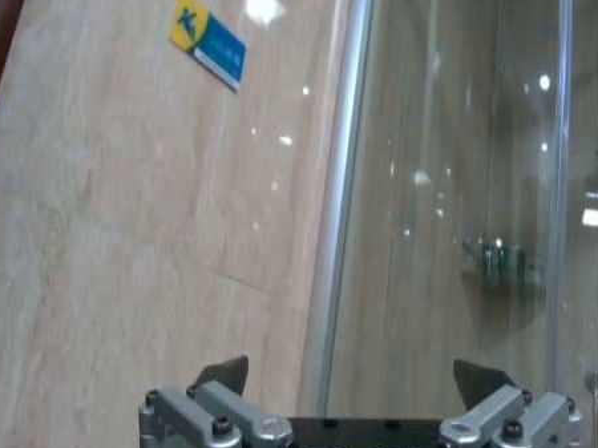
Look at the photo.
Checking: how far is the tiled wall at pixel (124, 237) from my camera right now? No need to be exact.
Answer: 20 inches
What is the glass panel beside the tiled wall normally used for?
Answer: It is normally used to keep water inside the shower area.
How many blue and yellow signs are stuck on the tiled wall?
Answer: There is one blue and yellow sign.
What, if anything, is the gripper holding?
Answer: Nothing
